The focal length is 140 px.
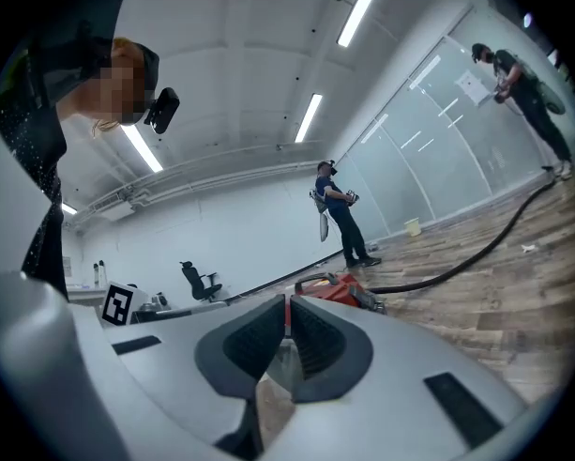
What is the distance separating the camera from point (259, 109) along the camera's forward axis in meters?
2.760

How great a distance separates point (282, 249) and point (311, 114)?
3.180 metres

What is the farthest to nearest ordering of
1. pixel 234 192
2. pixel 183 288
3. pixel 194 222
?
pixel 234 192
pixel 194 222
pixel 183 288

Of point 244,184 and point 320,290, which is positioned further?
point 244,184

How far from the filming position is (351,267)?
2.081 m

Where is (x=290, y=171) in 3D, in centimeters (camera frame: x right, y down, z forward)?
(8.6, -174.3, 399.2)

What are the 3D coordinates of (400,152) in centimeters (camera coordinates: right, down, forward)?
(220.2, -150.4, 211.7)

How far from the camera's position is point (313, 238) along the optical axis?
156.09 inches

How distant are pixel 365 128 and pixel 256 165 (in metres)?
3.003

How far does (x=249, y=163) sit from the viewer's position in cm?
383.8

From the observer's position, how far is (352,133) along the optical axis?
115.53 inches

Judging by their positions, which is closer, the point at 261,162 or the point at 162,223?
the point at 162,223

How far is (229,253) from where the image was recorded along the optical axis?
327.4cm

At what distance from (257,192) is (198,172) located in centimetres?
176.6

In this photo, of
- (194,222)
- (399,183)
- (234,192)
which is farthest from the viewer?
(234,192)

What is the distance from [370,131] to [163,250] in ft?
18.406

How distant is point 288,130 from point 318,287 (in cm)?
440.3

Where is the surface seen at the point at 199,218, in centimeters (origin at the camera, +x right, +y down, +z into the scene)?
(-227.5, -31.6, 329.6)

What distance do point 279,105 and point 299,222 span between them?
3.129 meters

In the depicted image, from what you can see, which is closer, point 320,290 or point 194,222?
point 320,290

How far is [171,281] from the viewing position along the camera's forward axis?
2.703 meters

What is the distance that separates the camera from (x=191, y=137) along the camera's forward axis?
267.9 centimetres

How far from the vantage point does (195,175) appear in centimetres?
331.2
